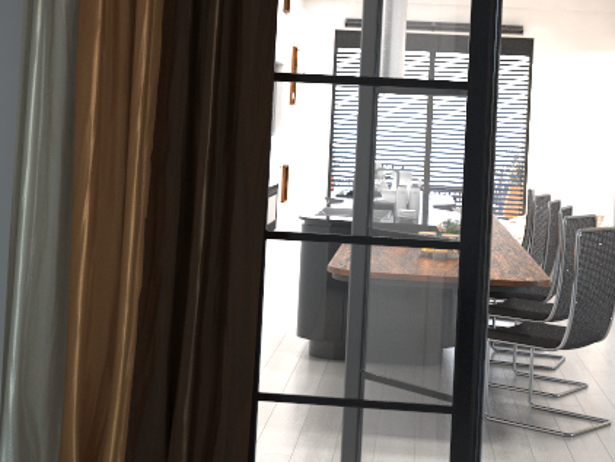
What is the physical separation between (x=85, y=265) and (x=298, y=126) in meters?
0.82

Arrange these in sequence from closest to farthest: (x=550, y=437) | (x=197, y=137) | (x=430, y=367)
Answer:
(x=197, y=137) < (x=430, y=367) < (x=550, y=437)

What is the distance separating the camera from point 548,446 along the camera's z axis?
20.4 ft

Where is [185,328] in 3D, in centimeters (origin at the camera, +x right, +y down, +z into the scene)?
(-36, 29, 387)

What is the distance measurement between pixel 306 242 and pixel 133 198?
0.63 m

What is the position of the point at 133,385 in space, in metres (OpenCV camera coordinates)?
(-0.53, 0.46, 3.97)

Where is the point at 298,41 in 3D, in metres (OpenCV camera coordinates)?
(-0.03, -0.61, 4.16)

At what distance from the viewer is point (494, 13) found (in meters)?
4.08

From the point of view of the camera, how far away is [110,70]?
3931 mm

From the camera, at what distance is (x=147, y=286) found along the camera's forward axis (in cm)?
395

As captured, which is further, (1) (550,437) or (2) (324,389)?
(1) (550,437)

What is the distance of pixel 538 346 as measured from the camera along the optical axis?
21.4 ft

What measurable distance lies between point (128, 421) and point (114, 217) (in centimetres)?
62

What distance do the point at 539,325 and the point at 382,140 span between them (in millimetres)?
3064

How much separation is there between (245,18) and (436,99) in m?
0.72

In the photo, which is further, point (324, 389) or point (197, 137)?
point (324, 389)

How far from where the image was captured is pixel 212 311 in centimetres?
391

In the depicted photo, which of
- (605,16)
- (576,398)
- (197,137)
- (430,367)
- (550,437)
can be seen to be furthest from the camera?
(605,16)

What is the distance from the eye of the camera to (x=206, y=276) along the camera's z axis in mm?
3896

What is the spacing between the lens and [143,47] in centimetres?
386

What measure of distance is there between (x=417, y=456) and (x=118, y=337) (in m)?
1.05

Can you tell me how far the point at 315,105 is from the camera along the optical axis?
13.7 feet

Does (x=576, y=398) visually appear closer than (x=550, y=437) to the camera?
No
